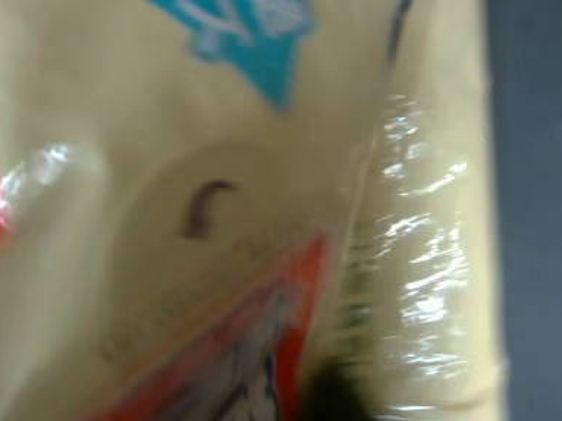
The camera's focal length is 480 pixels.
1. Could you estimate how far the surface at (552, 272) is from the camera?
I'd say 5.9 inches.
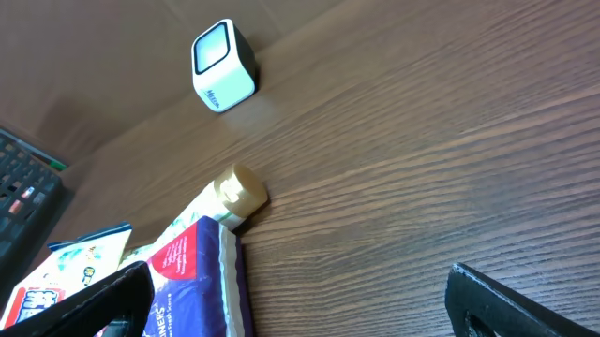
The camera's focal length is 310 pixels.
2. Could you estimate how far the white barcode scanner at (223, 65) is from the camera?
I'd say 17.7 inches.
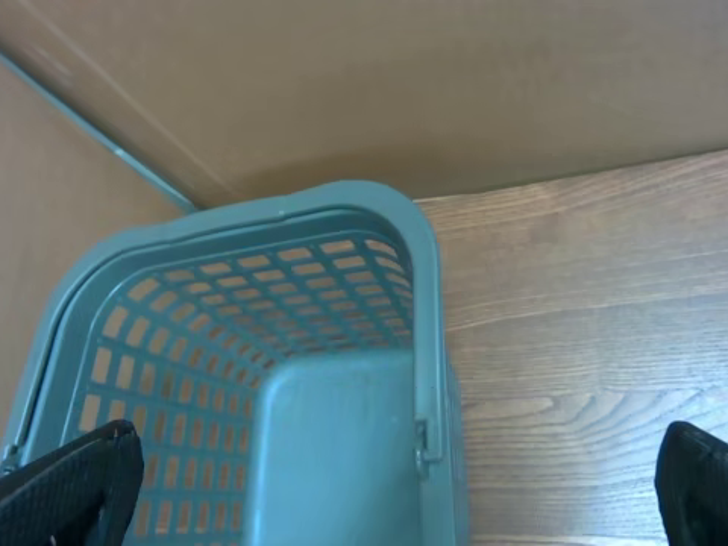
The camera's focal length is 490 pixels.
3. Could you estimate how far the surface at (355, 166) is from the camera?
I'd say 24.8 inches.
